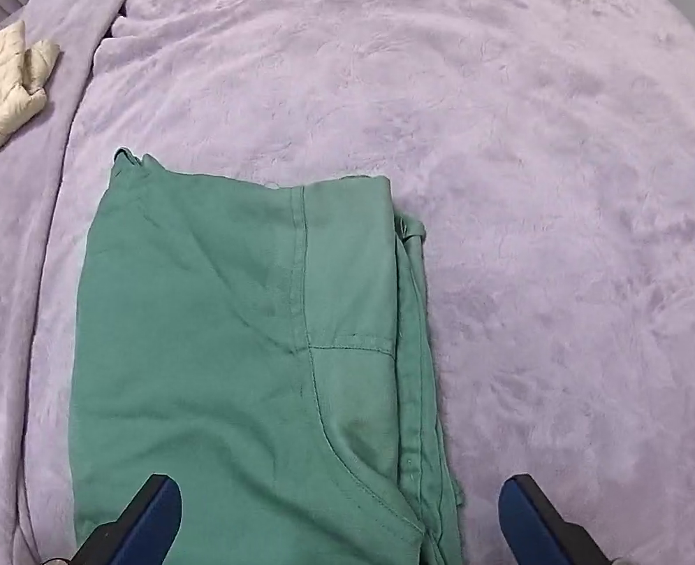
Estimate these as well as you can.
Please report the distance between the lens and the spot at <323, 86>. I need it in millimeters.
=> 374 millimeters
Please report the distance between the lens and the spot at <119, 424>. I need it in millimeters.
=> 243 millimeters
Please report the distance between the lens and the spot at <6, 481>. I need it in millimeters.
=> 280 millimeters
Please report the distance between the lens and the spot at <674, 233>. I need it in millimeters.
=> 246 millimeters
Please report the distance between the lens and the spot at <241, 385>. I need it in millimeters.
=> 240 millimeters
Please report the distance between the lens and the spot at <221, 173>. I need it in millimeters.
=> 357 millimeters
